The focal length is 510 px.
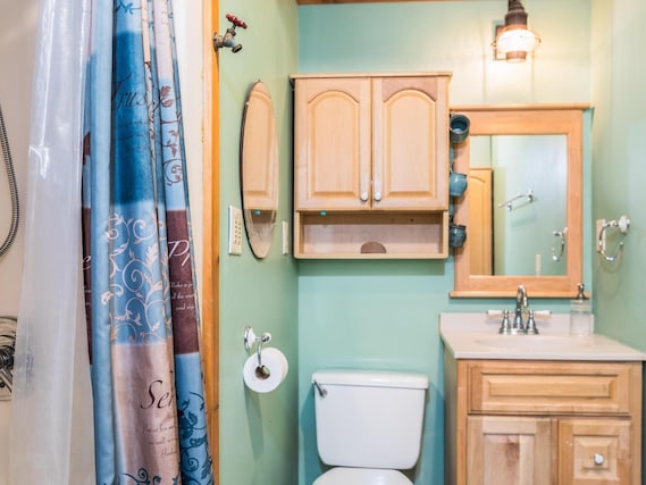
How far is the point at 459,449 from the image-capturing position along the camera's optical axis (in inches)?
71.2

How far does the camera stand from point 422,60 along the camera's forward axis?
7.83ft

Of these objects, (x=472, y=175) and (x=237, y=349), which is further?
(x=472, y=175)

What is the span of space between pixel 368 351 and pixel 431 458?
0.57 meters

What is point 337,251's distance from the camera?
2.39 meters

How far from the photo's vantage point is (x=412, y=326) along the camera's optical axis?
2.38 m

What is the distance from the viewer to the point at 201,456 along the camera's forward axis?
1.00 m

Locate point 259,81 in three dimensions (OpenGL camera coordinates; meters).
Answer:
(-0.21, 0.53, -1.67)

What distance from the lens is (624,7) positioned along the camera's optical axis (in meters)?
1.91

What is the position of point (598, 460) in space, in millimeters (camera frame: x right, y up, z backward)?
(954, -754, -1745)

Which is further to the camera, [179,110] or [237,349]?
[237,349]

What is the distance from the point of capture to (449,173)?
221 cm

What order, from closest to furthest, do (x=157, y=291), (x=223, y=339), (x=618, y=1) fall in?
1. (x=157, y=291)
2. (x=223, y=339)
3. (x=618, y=1)

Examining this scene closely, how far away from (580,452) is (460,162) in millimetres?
1261

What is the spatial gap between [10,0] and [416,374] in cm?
200

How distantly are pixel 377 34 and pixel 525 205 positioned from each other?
3.46 ft

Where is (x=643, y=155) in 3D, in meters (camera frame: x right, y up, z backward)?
(1.12, 0.31, -1.76)

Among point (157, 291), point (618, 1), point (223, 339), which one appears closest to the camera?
point (157, 291)

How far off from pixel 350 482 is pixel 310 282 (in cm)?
88

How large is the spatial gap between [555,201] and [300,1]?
150cm

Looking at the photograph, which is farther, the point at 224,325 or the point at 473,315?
the point at 473,315

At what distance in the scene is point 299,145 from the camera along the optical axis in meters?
2.23

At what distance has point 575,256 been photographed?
2.27 metres
